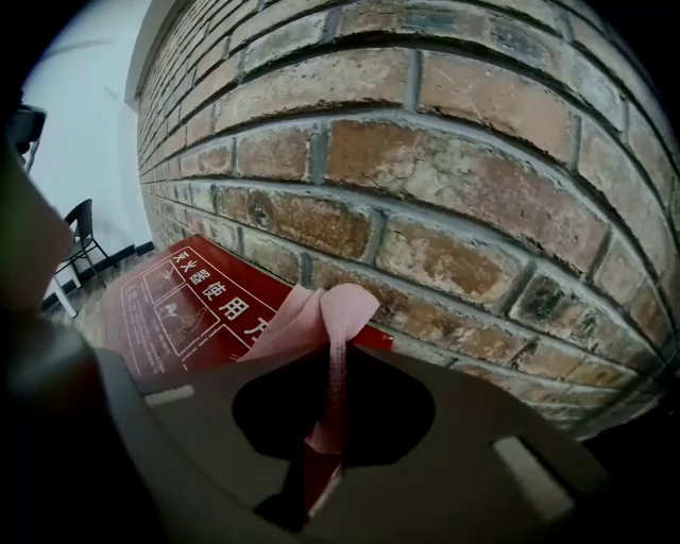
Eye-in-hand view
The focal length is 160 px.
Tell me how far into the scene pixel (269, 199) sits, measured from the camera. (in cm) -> approximately 15.0 centimetres
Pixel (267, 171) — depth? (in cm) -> approximately 13.6 centimetres
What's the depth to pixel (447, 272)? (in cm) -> approximately 10.5 centimetres
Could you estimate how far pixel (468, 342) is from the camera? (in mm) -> approximately 119 millimetres
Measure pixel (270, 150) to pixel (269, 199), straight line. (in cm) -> approximately 4.8 centimetres
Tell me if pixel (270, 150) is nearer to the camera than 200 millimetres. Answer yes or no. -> yes
